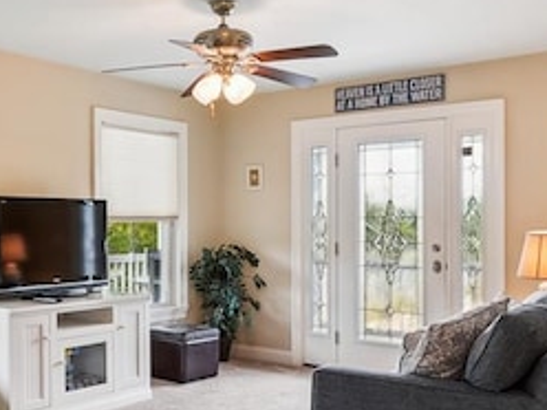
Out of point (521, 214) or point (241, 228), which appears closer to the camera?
point (521, 214)

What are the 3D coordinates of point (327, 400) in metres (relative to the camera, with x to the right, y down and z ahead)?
(0.22, 0.84, 3.04)

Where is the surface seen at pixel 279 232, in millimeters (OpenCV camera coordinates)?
(27, 252, 6425)

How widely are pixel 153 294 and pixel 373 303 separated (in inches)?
74.4

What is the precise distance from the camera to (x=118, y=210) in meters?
5.65

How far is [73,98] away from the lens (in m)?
5.26

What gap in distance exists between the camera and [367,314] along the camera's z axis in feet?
19.7

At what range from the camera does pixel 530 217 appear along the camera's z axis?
5.30 meters

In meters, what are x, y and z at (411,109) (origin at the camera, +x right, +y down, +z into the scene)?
(1.06, -0.75, 5.79)

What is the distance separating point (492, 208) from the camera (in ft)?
17.8

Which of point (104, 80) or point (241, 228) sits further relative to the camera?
point (241, 228)

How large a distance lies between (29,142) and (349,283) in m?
2.86

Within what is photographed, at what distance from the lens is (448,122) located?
562cm

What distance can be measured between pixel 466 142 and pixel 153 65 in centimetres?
242

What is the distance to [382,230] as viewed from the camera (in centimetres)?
590

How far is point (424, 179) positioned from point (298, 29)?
182cm

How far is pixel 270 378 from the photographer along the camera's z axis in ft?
18.9

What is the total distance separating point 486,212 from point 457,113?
780 mm

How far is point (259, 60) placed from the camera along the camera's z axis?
385 centimetres

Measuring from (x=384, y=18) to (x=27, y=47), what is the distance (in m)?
2.34
